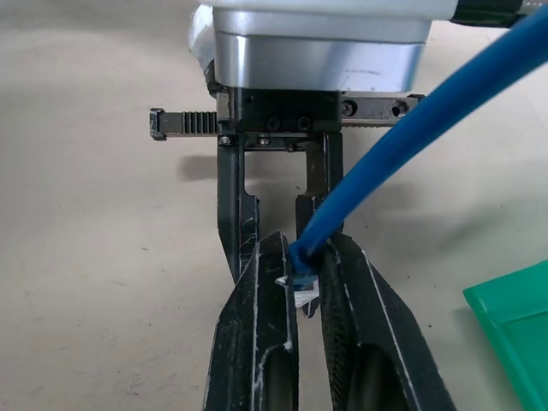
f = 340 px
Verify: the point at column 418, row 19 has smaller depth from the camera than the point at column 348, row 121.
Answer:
Yep
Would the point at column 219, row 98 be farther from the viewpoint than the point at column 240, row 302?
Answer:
Yep
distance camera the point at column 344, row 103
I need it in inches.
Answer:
4.8
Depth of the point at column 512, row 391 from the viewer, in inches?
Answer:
4.9
